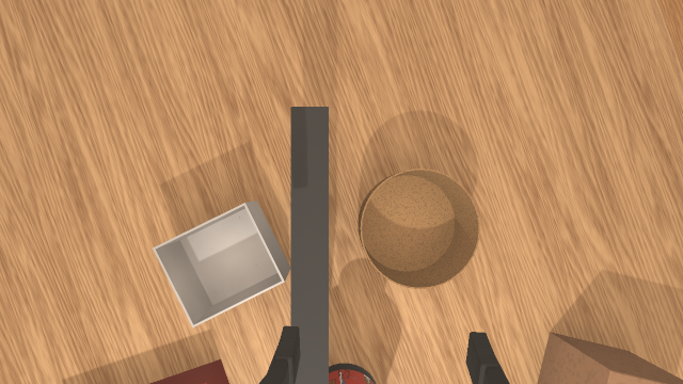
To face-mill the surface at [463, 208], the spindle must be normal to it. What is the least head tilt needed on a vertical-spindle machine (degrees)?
88
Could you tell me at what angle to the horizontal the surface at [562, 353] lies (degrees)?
90
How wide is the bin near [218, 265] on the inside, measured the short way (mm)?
69
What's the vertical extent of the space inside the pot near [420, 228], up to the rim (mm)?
58
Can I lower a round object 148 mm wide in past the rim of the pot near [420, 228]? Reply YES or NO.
NO
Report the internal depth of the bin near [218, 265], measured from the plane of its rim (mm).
60
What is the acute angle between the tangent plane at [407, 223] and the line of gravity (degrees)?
90
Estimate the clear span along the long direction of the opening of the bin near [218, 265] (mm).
80
